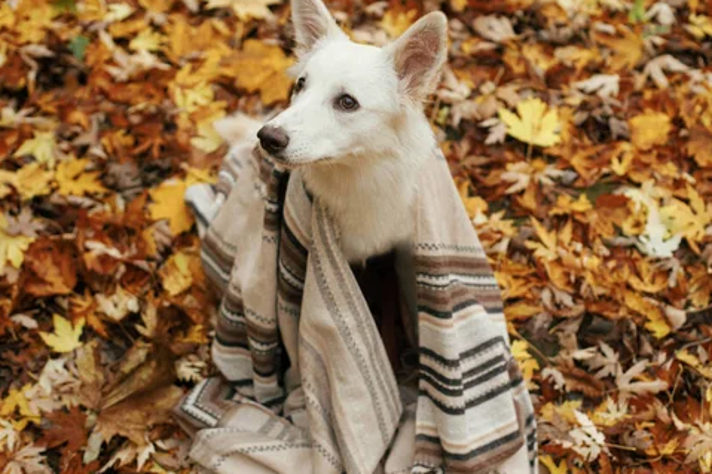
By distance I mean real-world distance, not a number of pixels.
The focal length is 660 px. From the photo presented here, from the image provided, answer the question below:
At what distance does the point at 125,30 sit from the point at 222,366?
7.53ft

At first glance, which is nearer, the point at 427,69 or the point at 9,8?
the point at 427,69

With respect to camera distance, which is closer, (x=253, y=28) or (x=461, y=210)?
(x=461, y=210)

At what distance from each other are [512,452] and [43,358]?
2.01m

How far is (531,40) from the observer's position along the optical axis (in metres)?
3.90

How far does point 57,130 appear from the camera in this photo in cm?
357

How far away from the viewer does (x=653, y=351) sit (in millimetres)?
2856

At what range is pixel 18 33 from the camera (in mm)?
3875

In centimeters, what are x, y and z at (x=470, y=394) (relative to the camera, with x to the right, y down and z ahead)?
(43, 59, 247)

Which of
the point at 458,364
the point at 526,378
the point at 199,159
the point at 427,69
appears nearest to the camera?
the point at 427,69

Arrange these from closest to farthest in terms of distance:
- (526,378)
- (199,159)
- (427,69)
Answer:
(427,69), (526,378), (199,159)

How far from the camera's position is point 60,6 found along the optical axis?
13.3 ft

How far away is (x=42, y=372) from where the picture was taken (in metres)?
2.84

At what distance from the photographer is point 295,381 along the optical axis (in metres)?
2.81

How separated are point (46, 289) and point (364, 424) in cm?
159

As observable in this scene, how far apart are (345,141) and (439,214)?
52cm

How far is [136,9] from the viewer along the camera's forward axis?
13.4ft

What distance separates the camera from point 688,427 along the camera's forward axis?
8.57ft

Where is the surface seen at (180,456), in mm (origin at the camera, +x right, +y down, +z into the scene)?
(-705, 884, 2655)

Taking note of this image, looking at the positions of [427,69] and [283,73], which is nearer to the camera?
[427,69]

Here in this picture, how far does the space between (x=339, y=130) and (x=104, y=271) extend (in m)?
1.61

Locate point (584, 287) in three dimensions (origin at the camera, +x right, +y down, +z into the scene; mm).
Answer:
(1057, 233, 3017)

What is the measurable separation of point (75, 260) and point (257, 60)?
155 cm
